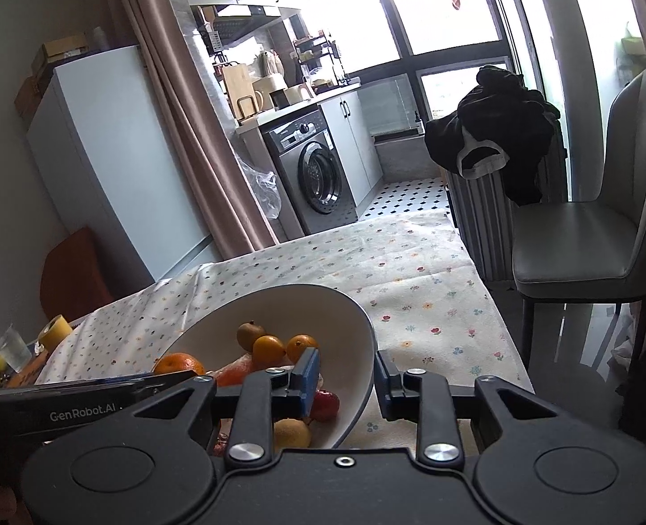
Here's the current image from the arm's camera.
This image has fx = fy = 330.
The depth of point 341,187 exceeds that of point 264,202 by 2.1 feet.
From point 149,246 to point 159,234 it is 0.2 feet.
In camera coordinates, point 239,237 has a depth of 4.3 feet.
In this image, the depth of point 159,234 is roughly 3.5 feet.
The distance between the lens and point 149,246 is 3.4 feet.
In camera coordinates, point 333,54 has a depth of 7.6 feet.
